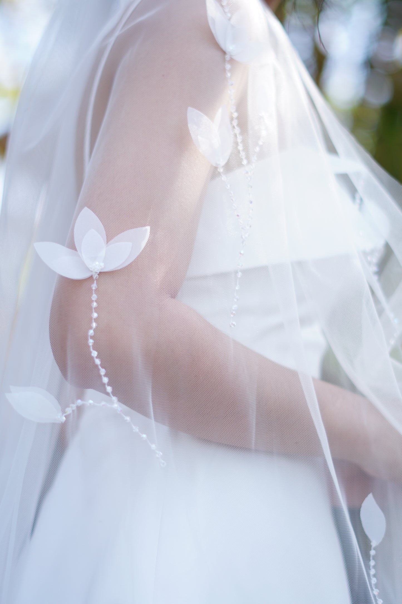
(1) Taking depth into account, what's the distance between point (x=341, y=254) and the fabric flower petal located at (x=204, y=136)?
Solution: approximately 159mm
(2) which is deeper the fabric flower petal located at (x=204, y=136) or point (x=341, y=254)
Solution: point (x=341, y=254)
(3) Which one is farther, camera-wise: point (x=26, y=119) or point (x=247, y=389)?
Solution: point (x=26, y=119)
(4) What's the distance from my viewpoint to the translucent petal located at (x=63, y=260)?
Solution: approximately 410mm
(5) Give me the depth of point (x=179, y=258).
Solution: approximately 423mm
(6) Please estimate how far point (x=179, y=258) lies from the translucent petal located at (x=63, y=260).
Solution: approximately 83mm
